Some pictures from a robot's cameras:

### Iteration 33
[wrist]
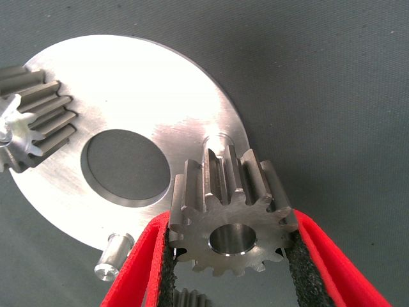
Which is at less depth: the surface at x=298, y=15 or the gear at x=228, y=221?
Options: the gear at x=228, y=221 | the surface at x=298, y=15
the gear at x=228, y=221
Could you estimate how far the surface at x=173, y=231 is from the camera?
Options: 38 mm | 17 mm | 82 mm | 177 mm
82 mm
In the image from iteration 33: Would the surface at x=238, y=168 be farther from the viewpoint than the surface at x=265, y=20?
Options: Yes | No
No

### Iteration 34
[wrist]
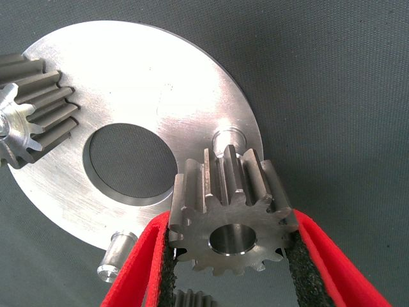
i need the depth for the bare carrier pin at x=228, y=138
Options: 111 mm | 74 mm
111 mm
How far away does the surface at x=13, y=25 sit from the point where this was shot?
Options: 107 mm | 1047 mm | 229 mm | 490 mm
107 mm

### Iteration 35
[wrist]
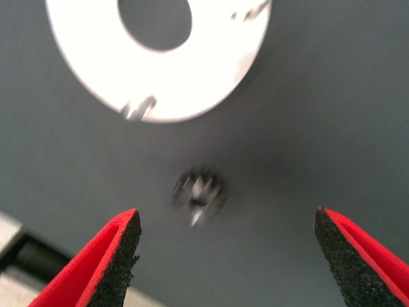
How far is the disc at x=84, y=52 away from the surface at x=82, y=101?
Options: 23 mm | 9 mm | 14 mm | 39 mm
39 mm

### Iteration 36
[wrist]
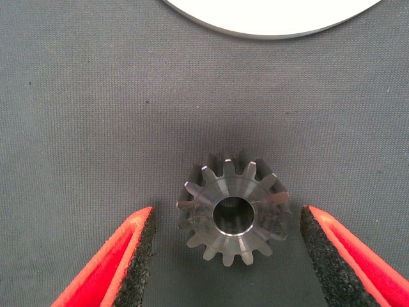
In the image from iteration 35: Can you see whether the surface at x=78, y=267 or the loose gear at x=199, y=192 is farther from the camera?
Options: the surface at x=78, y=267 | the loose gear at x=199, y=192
the loose gear at x=199, y=192

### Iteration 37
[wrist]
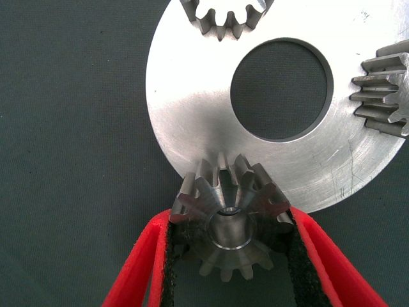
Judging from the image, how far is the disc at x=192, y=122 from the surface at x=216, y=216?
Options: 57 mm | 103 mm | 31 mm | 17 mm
57 mm
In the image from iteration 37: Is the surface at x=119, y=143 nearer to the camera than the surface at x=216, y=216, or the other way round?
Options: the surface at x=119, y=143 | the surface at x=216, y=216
the surface at x=216, y=216
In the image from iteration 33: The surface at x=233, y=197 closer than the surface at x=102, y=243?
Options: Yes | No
Yes
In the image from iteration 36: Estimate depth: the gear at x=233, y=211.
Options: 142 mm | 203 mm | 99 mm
99 mm
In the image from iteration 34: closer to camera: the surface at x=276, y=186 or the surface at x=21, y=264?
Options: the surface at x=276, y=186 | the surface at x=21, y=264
the surface at x=276, y=186
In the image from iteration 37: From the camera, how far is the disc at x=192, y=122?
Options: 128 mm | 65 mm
128 mm
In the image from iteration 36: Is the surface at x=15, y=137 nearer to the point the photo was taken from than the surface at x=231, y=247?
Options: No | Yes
No
